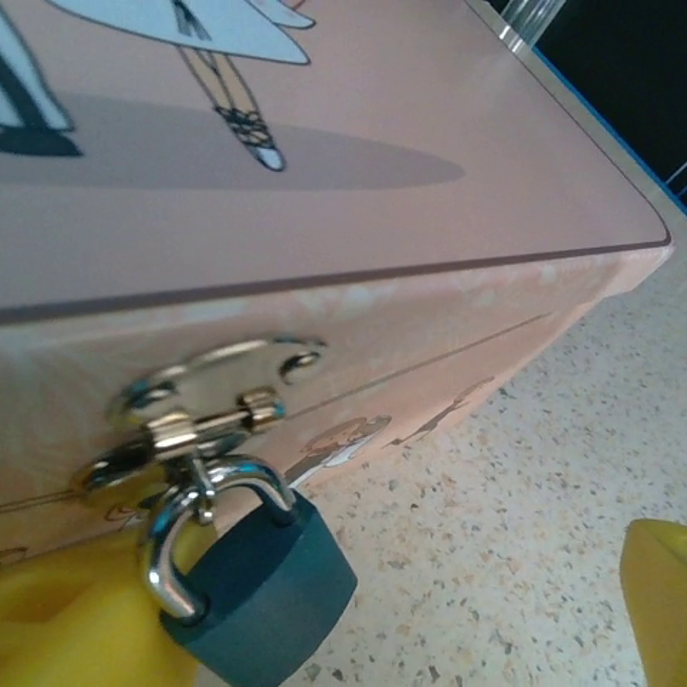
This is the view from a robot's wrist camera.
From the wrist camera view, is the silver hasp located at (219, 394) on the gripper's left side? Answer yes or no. Yes
